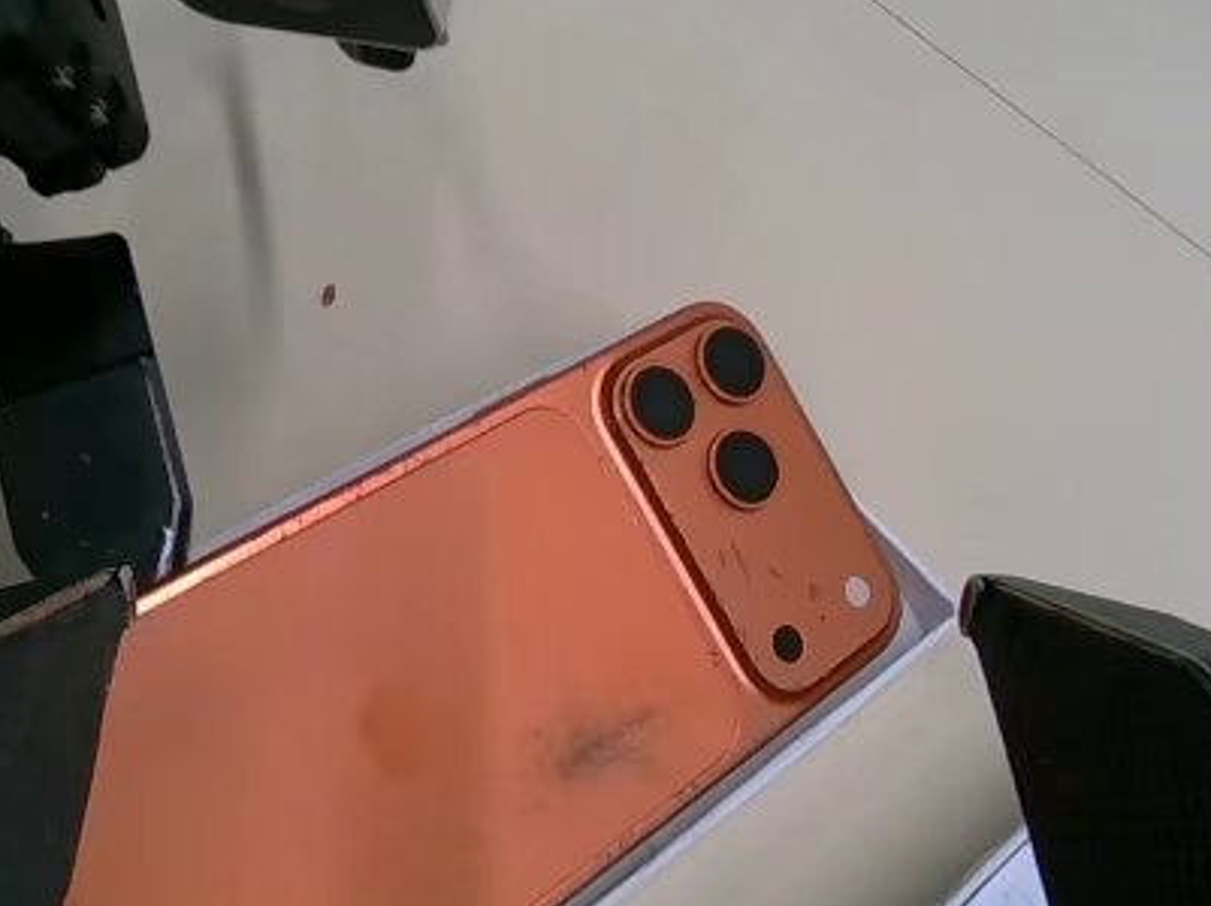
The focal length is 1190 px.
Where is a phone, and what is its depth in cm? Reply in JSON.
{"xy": [406, 714], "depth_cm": 20.3}
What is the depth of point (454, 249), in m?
0.294
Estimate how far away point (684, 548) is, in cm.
23.0
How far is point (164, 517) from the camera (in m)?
0.179
